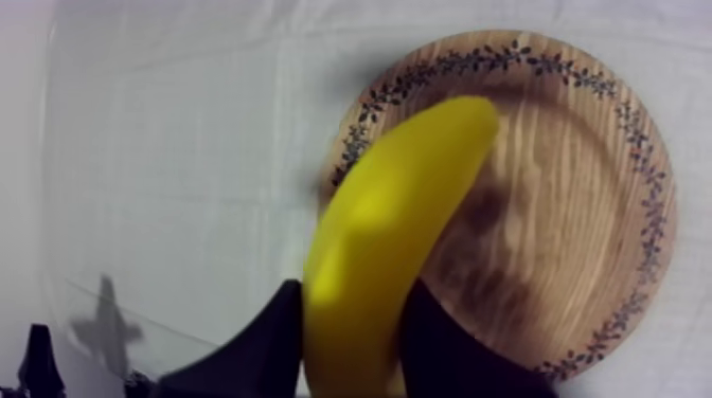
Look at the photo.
How far is the surface at column 103, row 253 from where the picture was taken?
a. 106.0 cm
b. 23.4 cm
c. 49.8 cm
d. 11.0 cm
c
For this image, determine the depth of the surface at column 276, row 252.
a. 123.3 cm
b. 22.7 cm
c. 39.9 cm
d. 70.2 cm
c
How far does the camera sit from the surface at column 658, row 143?
a. 13.0 cm
b. 26.7 cm
c. 55.0 cm
d. 6.3 cm
b
At what distance from the camera does the surface at column 207, row 311 appear?
a. 43.6 cm
b. 4.4 cm
c. 20.3 cm
d. 9.4 cm
a
how far is it the surface at column 512, row 34 to the surface at column 658, row 143
a. 10.3 cm
b. 14.9 cm
b
